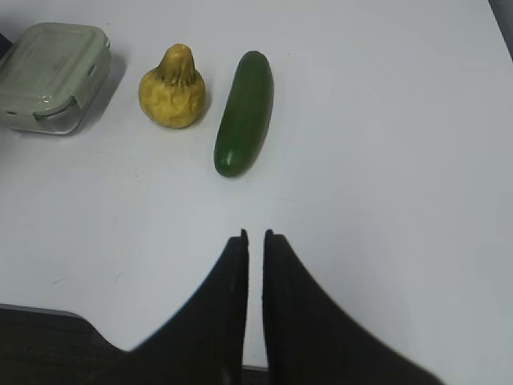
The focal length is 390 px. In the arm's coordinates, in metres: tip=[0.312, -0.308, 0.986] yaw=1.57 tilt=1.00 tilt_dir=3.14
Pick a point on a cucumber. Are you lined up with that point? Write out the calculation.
Cucumber: pixel (244, 122)
Going straight down, the gripper lands at: (250, 364)
Gap right in the picture ≈ -0.004 m
Gap up in the picture ≈ 0.220 m
Picture right, in the arm's axes = (cos(yaw), sin(yaw)) = (cos(1.57), sin(1.57)) = (0.001, 1.000)
Picture up, in the arm's axes = (-sin(yaw), cos(yaw)) = (-1.000, 0.001)
Move = gap right × picture right + gap up × picture up = -0.004 × (0.001, 1.000) + 0.220 × (-1.000, 0.001) = (-0.220, -0.004) m
Target = tip + move = (0.312, -0.308) + (-0.220, -0.004) = (0.092, -0.312) m
Length of the move = √((-0.220)² + (-0.004)²) = 0.220 m
Lined up (within 0.02 m)? 0.220 ≥ 0.02, so no
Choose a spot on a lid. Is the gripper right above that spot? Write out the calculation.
Lid: pixel (43, 68)
Going straight down, the gripper lands at: (250, 364)
Gap right in the picture ≈ -0.215 m
Gap up in the picture ≈ 0.282 m
Picture right, in the arm's axes = (cos(yaw), sin(yaw)) = (cos(1.57), sin(1.57)) = (0.001, 1.000)
Picture up, in the arm's axes = (-sin(yaw), cos(yaw)) = (-1.000, 0.001)
Move = gap right × picture right + gap up × picture up = -0.215 × (0.001, 1.000) + 0.282 × (-1.000, 0.001) = (-0.282, -0.215) m
Target = tip + move = (0.312, -0.308) + (-0.282, -0.215) = (0.030, -0.523) m
Length of the move = √((-0.282)² + (-0.215)²) = 0.355 m
Lined up (within 0.02 m)? 0.355 ≥ 0.02, so no
